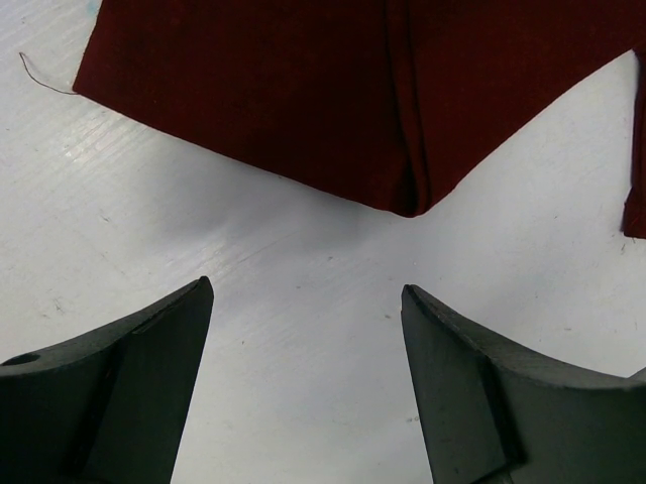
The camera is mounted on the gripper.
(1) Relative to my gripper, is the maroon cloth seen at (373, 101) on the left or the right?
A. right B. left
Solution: A
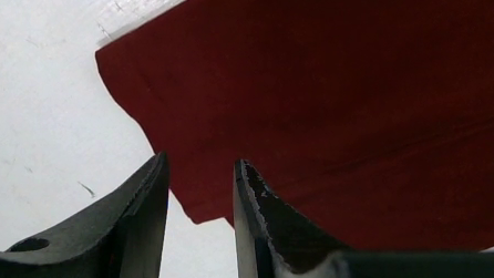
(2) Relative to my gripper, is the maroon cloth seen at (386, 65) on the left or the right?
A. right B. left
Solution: A
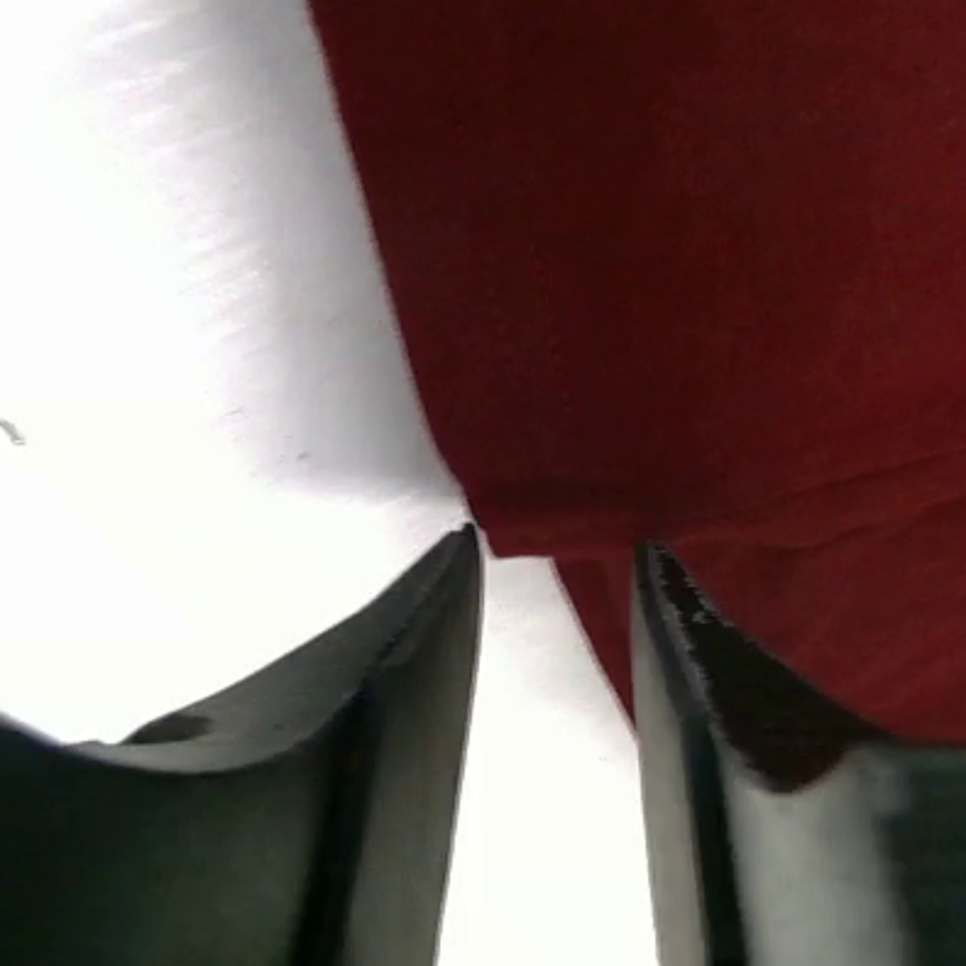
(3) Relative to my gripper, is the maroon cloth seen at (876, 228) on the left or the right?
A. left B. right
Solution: B
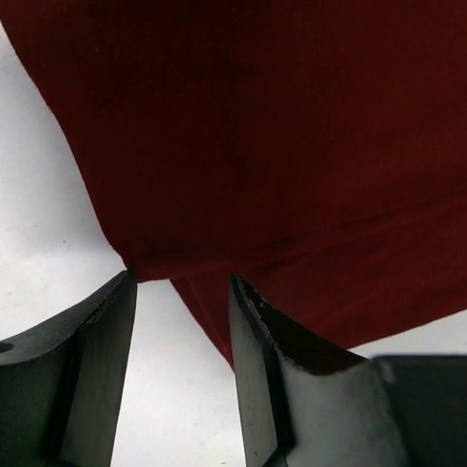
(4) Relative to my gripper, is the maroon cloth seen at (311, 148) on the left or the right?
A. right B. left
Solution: A
